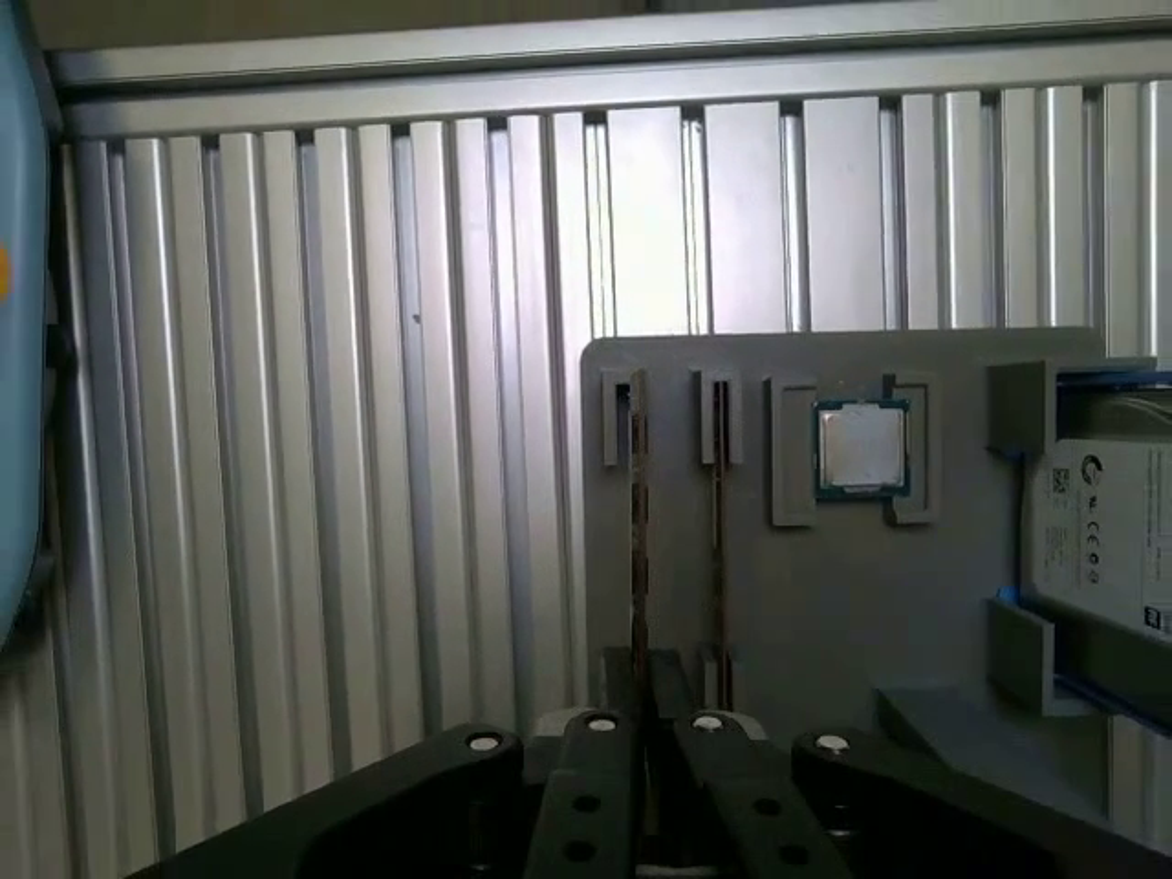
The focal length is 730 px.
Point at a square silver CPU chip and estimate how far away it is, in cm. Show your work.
Pixel: (861, 458)
Endpoints: (860, 402), (862, 497)
Size in pixels = √((862 − 860)² + (497 − 402)²) = 95 px
Actual size ≈ 3.6 cm
Distance from the camera = focal length × actual size ÷ size in pixels = 730 × 3.6 ÷ 95 = 27.7 cm
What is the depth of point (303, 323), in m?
0.296
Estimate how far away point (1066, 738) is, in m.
0.289
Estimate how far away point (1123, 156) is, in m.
0.283
